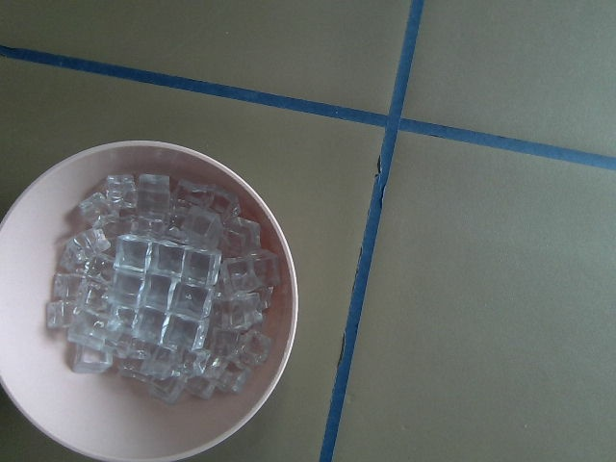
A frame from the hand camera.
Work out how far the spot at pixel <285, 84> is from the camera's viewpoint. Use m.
roughly 0.372 metres
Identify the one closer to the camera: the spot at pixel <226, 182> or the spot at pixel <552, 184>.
the spot at pixel <226, 182>
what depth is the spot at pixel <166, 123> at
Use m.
roughly 0.376 metres
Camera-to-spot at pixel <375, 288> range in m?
roughly 0.365 metres
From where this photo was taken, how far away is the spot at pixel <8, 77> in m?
roughly 0.383 metres
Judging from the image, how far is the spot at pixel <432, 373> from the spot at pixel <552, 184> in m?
roughly 0.182 metres
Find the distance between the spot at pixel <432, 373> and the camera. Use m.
roughly 0.362 metres
